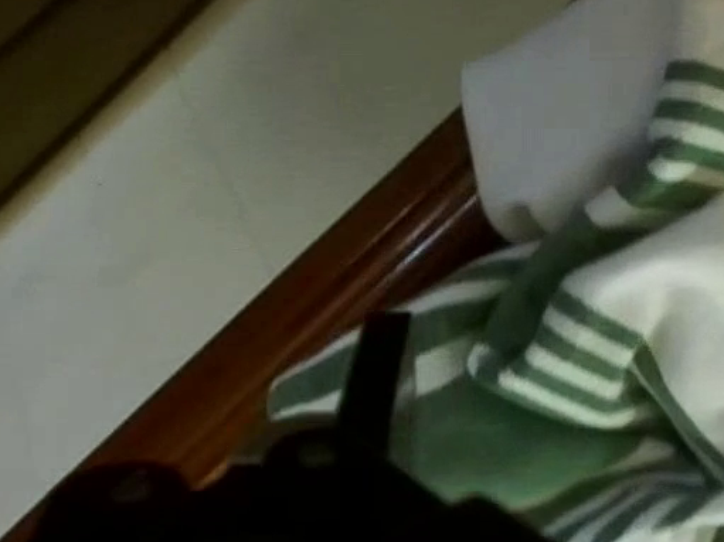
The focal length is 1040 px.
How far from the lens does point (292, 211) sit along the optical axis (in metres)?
0.546

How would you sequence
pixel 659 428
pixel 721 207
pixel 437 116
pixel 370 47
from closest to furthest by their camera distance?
pixel 721 207, pixel 659 428, pixel 437 116, pixel 370 47

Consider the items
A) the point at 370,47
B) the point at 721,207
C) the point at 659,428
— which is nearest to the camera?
the point at 721,207

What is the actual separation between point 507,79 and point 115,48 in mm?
415

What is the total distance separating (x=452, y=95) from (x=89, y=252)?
256mm

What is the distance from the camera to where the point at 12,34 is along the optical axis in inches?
25.57

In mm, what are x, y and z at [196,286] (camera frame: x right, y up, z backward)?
(-85, -8, -568)

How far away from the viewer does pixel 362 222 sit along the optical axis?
372mm

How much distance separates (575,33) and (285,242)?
0.820 ft

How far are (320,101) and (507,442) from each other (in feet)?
0.947

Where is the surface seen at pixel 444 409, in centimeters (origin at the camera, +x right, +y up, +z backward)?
(2.7, -4.5, -33.9)

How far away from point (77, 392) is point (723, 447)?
359mm

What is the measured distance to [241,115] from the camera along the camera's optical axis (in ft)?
2.035

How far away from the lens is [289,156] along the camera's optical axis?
22.47 inches

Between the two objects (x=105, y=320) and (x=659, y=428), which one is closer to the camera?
(x=659, y=428)

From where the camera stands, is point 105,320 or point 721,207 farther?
point 105,320

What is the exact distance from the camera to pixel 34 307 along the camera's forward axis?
2.163 feet

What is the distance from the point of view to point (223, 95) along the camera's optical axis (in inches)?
25.35

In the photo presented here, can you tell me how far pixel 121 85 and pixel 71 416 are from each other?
0.775ft

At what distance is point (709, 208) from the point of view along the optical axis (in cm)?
31.7

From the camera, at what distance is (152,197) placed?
637 millimetres

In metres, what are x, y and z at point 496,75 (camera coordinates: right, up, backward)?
(0.044, 0.064, -0.334)

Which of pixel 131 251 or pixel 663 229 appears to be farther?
pixel 131 251
